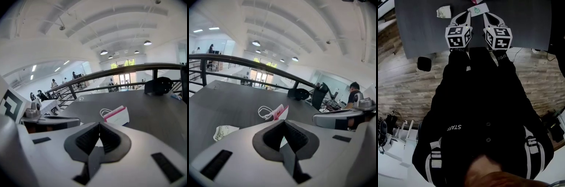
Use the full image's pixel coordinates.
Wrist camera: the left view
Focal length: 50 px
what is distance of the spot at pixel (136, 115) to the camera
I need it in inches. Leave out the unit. 10.3
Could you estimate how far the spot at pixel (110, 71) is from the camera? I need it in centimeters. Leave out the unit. 64.4
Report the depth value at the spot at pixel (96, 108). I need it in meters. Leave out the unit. 0.470
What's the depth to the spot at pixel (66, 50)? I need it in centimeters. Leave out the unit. 258.3
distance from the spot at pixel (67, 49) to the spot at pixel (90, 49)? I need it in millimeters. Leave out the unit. 2987
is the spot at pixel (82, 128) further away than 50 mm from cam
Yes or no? yes
